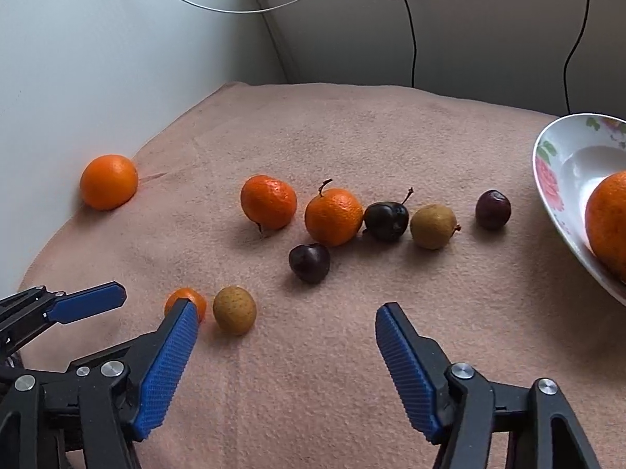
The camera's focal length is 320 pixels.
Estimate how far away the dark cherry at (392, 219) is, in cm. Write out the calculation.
Actual size: about 2.4 cm
Edges: (385, 201), (400, 237)
Apparent size = sqrt((400 - 385)^2 + (237 - 201)^2) = 39 px
Distance from the camera = focal length * actual size / apparent size = 320 * 2.4 / 39 = 19.7 cm
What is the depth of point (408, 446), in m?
0.109
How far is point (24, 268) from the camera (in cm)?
29.8
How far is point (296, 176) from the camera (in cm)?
26.7
